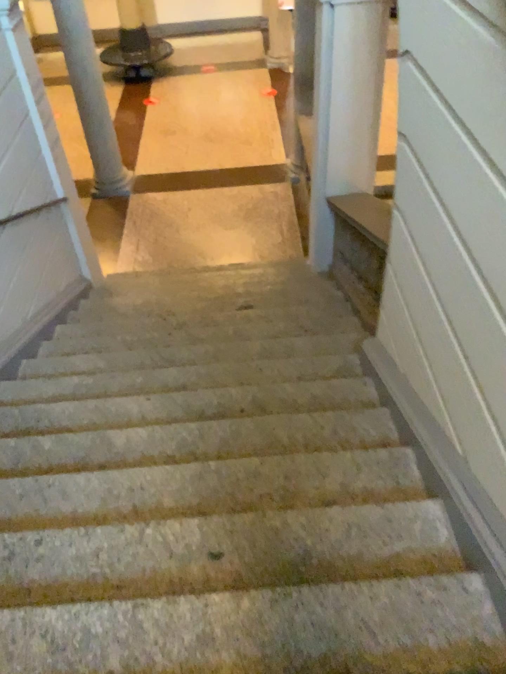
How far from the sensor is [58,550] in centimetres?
200

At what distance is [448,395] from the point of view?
6.86ft

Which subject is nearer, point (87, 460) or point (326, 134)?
point (87, 460)

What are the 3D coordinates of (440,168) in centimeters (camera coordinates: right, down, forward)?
(67, -57, 200)

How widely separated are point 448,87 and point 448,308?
752 millimetres

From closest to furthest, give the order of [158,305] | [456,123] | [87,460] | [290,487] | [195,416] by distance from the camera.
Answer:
[456,123]
[290,487]
[87,460]
[195,416]
[158,305]

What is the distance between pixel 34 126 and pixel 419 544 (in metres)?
3.75

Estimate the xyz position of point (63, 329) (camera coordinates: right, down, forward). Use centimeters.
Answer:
(-147, -1, 441)

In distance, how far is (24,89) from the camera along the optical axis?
13.0 ft

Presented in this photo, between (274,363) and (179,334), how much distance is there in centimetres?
92

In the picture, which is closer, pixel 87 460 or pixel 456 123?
pixel 456 123

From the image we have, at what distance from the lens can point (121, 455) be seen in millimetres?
2607

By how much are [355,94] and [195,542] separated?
3.59 meters

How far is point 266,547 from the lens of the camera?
195 centimetres

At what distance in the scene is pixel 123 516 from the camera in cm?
218

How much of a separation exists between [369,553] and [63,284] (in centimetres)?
350

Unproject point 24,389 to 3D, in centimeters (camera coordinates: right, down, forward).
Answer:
(-137, 36, 339)

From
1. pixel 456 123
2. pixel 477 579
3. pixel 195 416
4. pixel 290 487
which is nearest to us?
pixel 477 579

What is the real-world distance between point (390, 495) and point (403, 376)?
0.71m

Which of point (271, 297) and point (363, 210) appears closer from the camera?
point (363, 210)

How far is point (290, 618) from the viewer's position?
165 cm

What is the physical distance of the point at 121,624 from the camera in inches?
65.7

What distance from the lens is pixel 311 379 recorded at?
327 centimetres
